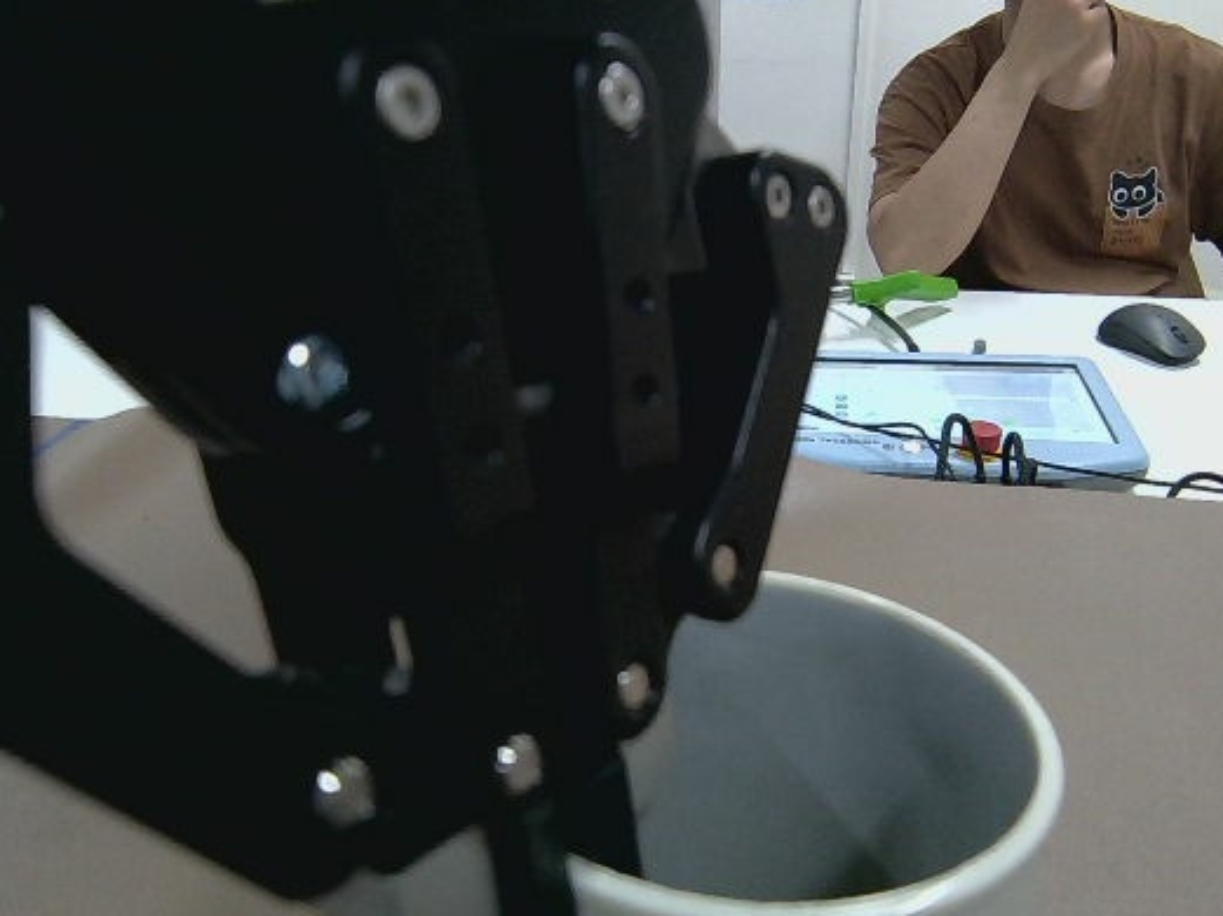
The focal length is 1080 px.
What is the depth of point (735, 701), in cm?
17.1
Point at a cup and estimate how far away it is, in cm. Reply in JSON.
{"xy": [846, 780], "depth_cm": 16.7}
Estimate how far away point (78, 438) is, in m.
0.706
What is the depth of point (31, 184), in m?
0.086
